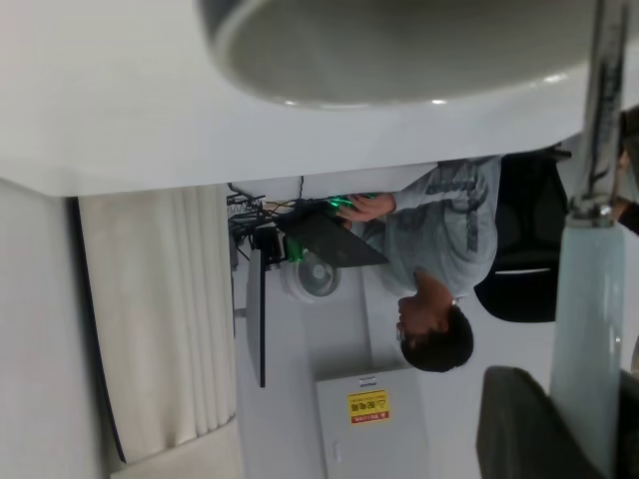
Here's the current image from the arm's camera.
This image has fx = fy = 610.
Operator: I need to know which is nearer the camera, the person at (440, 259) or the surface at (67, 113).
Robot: surface at (67, 113)
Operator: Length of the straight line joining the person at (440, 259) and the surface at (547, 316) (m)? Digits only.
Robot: 0.56
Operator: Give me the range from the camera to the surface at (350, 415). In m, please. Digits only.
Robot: 3.00
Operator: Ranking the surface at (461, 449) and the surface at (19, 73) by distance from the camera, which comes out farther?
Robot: surface at (461, 449)
